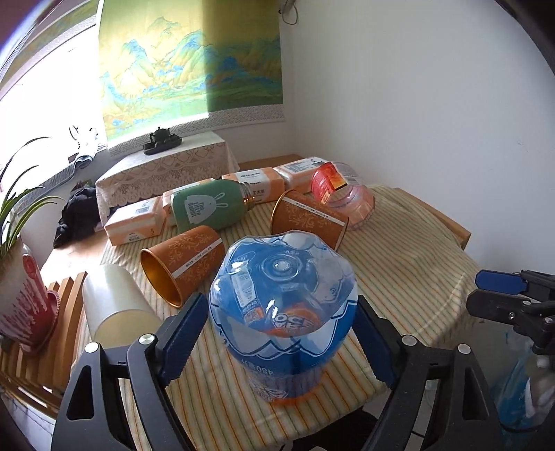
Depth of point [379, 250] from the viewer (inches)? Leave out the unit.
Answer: 10.7
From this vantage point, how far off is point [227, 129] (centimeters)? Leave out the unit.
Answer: 146.8
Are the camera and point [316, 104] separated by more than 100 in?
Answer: Nope
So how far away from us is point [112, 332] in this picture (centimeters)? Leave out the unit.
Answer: 11.5
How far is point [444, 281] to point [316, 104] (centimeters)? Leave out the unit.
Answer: 143.7
